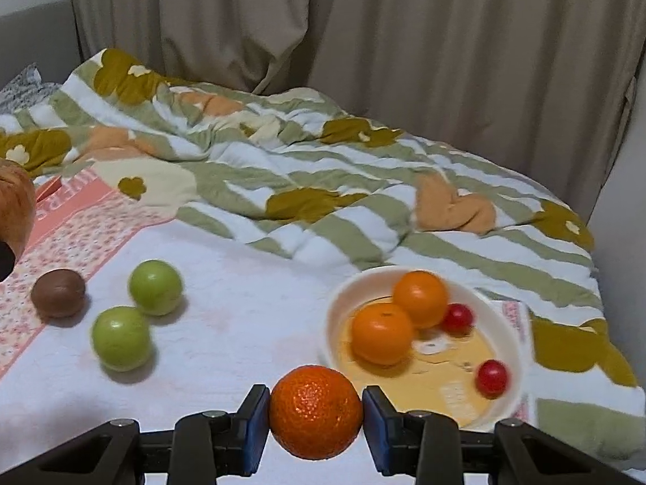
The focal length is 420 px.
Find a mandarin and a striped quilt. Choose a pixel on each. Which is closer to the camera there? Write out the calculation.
Mandarin: at (315, 405), depth ≈ 13.0 cm
Striped quilt: at (286, 175), depth ≈ 96.7 cm
Depths: 13.0 < 96.7
Closer to the camera: mandarin
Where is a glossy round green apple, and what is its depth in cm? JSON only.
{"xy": [120, 333], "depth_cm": 32.3}
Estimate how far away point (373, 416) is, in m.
0.121
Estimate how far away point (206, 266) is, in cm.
45.8
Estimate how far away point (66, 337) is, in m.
0.362
